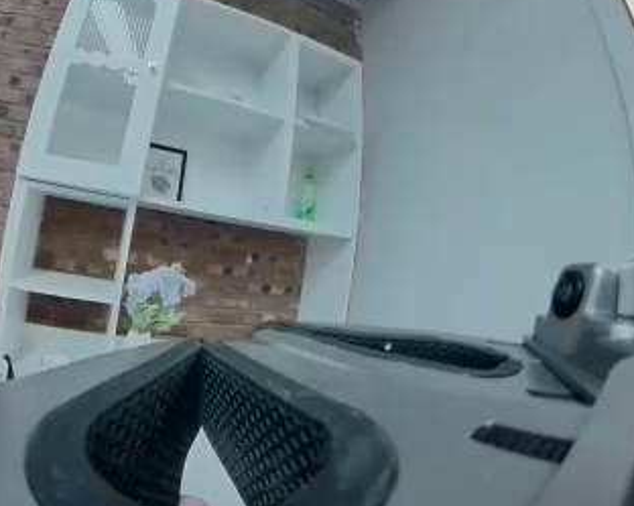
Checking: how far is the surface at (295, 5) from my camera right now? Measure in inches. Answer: approximately 48.0 inches
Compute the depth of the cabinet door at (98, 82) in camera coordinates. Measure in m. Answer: approximately 0.516 meters
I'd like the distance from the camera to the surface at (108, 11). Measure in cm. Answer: approximately 49.6 centimeters
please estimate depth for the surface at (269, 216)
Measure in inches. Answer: approximately 34.1 inches
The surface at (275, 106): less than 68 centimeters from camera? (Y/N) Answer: N
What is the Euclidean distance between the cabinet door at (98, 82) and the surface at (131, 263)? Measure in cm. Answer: approximately 58.7 centimeters
